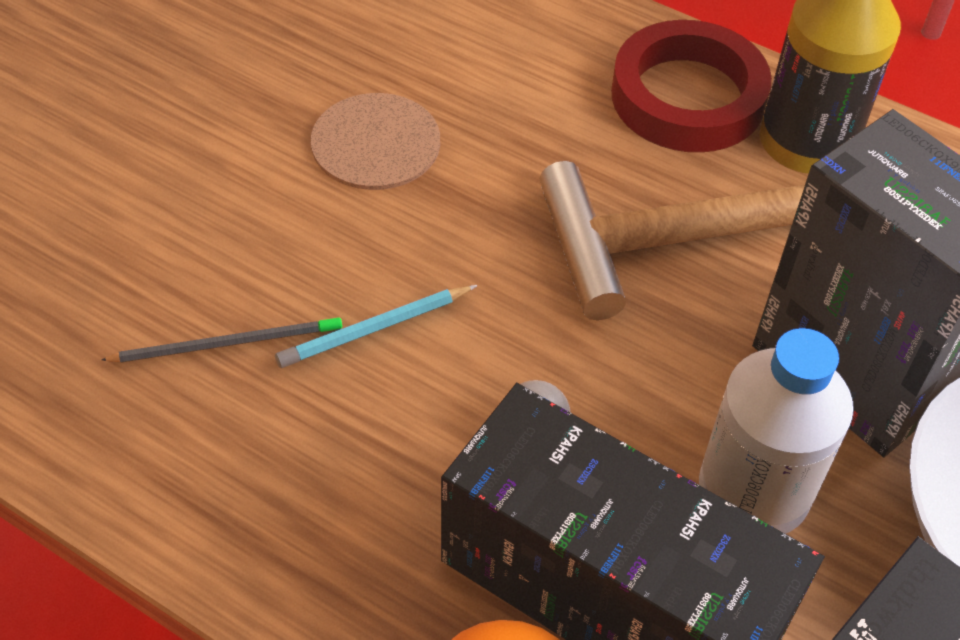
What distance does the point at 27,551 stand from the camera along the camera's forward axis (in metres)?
1.371

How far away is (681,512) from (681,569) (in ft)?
0.097

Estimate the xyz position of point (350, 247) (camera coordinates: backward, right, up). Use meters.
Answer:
(-0.828, -0.082, 0.046)

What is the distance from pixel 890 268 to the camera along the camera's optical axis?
655 millimetres

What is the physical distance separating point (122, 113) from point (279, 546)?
35.5 centimetres

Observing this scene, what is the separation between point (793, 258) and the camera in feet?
2.336

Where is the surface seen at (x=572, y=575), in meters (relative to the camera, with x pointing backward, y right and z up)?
(-0.616, 0.044, -0.121)

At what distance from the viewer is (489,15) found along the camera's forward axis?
964 millimetres

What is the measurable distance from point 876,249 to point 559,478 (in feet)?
0.653

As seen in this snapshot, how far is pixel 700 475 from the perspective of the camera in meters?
0.727

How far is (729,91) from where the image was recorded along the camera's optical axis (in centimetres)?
92.2

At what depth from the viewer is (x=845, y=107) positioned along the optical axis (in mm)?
826

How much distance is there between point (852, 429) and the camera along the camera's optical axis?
0.752 metres

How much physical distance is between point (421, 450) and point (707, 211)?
24.1cm

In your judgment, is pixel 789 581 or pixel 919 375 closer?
pixel 789 581

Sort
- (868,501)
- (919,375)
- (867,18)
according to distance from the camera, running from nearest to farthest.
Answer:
(919,375)
(868,501)
(867,18)

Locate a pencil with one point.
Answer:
(225, 340)

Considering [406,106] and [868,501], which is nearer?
[868,501]
